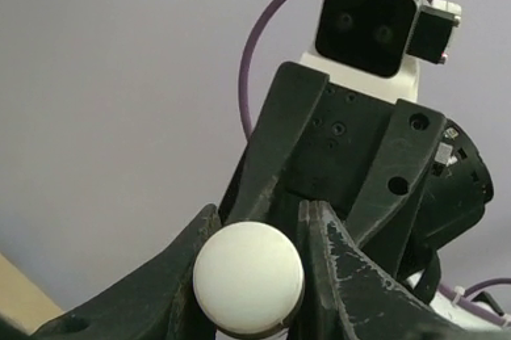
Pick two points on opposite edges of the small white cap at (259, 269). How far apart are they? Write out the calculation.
True size ~ 1.9 cm
Endpoints: (210, 319), (289, 240)
Apparent size = sqrt((289 - 210)**2 + (319 - 240)**2) = 112 px
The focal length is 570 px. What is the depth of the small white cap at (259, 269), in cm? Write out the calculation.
Depth = focal length * true size / apparent size = 570 * 1.9 / 112 = 9.7 cm
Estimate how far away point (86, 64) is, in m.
0.73
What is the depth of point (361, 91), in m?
0.26
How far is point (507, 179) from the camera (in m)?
0.78
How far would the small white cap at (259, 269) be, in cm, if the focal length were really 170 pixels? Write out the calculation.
Depth = focal length * true size / apparent size = 170 * 1.9 / 112 = 2.9 cm
